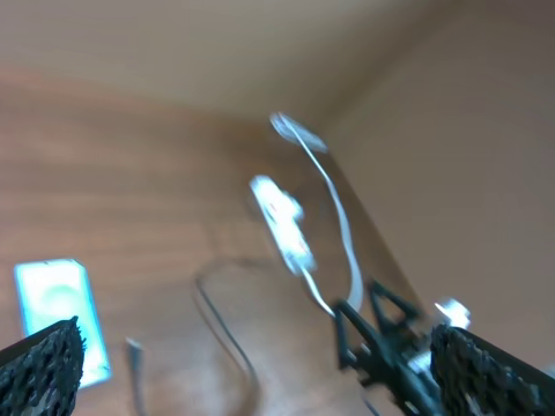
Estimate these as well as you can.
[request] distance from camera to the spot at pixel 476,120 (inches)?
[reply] 34.8 in
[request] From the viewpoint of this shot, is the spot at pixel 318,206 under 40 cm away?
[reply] no
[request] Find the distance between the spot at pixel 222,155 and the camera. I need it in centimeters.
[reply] 77.7 cm
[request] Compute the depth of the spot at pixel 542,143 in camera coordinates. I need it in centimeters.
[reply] 80.1 cm
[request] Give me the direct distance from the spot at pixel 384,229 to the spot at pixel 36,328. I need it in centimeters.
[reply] 84.8 cm
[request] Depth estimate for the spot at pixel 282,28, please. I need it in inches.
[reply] 29.4 in
